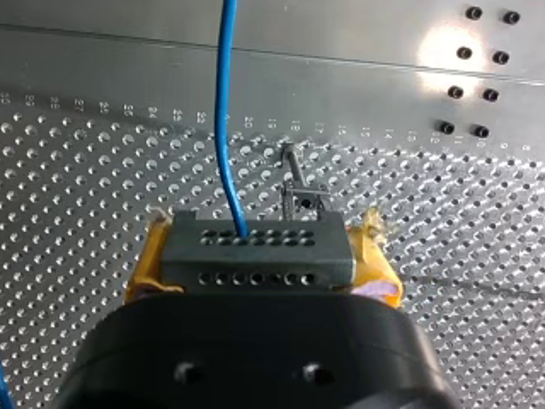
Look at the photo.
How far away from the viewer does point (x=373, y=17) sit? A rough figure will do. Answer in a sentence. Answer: It's roughly 0.43 meters from the lens.
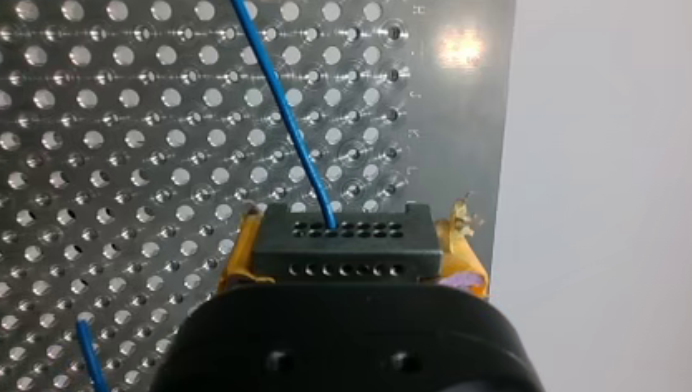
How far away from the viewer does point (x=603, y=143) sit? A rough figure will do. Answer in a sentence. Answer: It's roughly 0.34 meters from the lens.
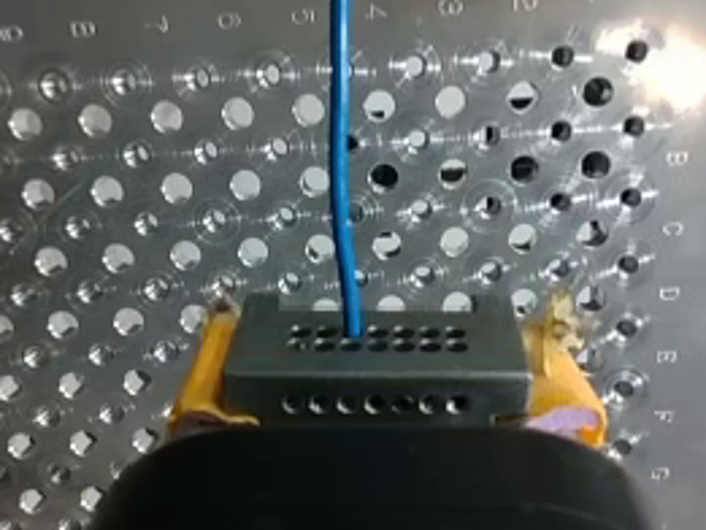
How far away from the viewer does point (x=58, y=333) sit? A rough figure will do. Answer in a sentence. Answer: It's roughly 0.26 meters from the lens.
